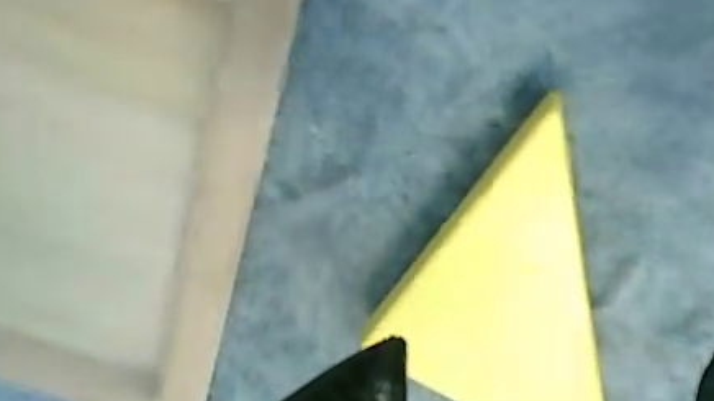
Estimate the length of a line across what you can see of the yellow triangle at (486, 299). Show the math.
Physical size ≈ 4.6 cm
Edges: (371, 316), (587, 285)
Apparent size = √((587 − 371)² + (316 − 285)²) = 218 px
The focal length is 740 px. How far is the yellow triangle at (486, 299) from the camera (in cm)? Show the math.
Distance = focal length × physical size / apparent size = 740 × 4.6 / 218 = 15.6 cm
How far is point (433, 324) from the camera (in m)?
0.15
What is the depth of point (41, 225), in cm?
15.6
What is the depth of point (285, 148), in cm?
14.1
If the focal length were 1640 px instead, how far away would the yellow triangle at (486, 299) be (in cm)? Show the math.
Distance = focal length × physical size / apparent size = 1640 × 4.6 / 218 = 34.6 cm
